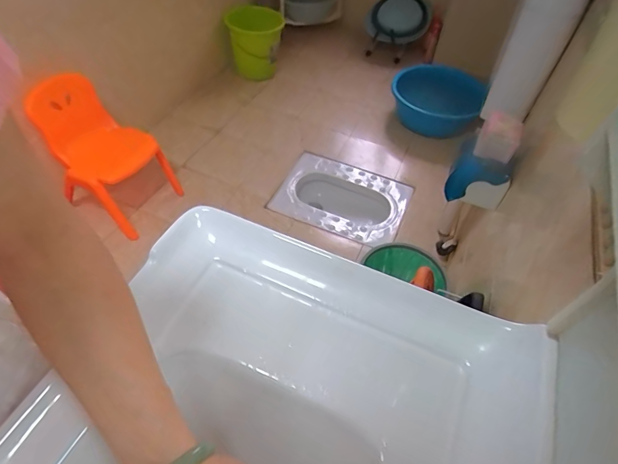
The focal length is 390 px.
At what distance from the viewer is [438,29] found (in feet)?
7.09

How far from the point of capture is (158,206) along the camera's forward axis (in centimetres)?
164.7

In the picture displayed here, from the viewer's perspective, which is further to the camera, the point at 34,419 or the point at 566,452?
the point at 34,419

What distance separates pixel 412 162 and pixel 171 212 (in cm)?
113.8

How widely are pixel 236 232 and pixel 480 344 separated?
1.061ft

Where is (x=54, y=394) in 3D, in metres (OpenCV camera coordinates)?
(-0.308, 0.197, 0.469)

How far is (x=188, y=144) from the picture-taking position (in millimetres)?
1816

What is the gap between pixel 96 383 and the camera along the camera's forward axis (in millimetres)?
296

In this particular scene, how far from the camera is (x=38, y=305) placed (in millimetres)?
294

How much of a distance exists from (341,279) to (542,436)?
0.26m

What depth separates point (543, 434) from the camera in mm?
395

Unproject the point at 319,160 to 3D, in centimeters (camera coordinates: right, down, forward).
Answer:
(5.0, -34.7, 187.3)

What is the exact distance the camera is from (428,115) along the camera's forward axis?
1.84 m

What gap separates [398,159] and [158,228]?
115.8cm

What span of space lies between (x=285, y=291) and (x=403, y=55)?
226.5cm

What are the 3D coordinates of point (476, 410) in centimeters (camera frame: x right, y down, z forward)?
(18.1, 19.2, 41.9)

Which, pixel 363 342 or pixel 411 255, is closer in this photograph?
pixel 363 342

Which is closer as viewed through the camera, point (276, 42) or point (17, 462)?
point (17, 462)

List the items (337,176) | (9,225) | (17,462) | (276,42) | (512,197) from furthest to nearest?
(276,42), (337,176), (512,197), (17,462), (9,225)

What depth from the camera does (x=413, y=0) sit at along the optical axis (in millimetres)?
2336

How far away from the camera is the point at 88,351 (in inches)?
11.56

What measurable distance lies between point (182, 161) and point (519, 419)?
1.66 meters

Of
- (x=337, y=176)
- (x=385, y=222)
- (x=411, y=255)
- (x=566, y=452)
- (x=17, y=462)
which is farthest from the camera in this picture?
(x=337, y=176)
